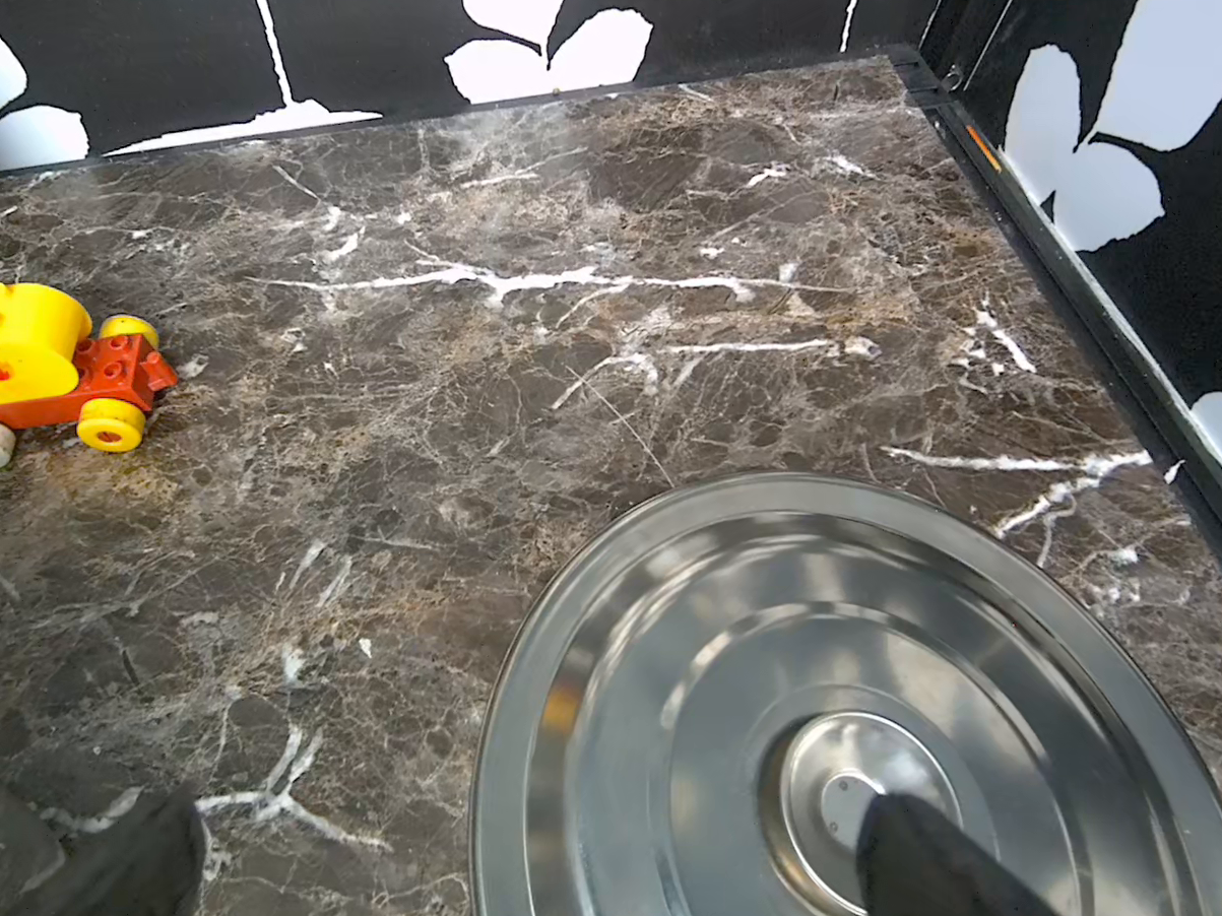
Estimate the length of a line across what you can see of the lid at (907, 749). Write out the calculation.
Actual size ≈ 26.3 cm
Edges: (483, 749), (1192, 749)
Size in the image = 1192 − 483 = 709 px
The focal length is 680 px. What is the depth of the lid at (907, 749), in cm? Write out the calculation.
Distance = focal length × actual size ÷ size in the image = 680 × 26.3 ÷ 709 = 25.2 cm
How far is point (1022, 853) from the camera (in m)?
0.224
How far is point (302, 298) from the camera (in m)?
0.381
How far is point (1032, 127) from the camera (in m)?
0.457
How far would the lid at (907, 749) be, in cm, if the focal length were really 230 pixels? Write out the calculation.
Distance = focal length × actual size ÷ size in the image = 230 × 26.3 ÷ 709 = 8.5 cm
